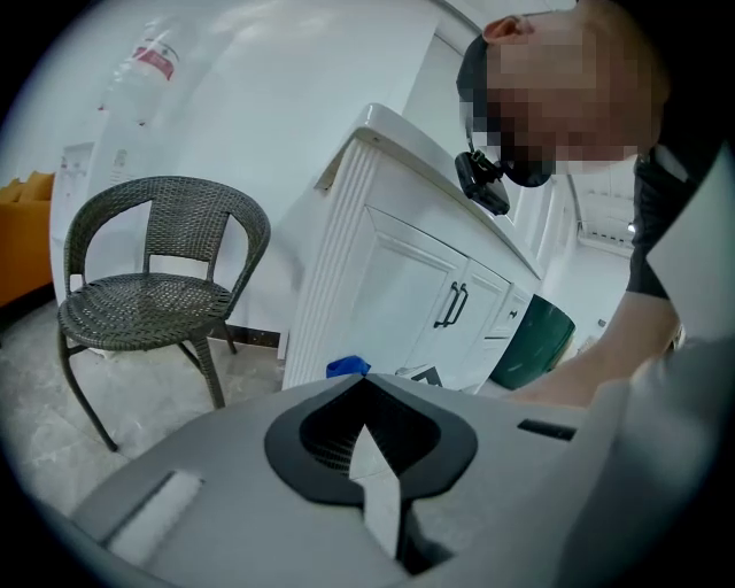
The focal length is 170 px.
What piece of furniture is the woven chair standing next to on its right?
A white cabinet
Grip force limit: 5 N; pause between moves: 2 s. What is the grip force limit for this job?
5 N
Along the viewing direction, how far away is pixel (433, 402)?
It's roughly 7.0 centimetres from the lens.
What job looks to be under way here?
It isn't clear, but a person is leaning down and reaching toward something low near the cabinet.
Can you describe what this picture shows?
A fisheye view of a white-walled room with a dark woven chair, a white cabinet with black handles, and a person with a blurred face leaning in at the right, above a grey and black device in the foreground.
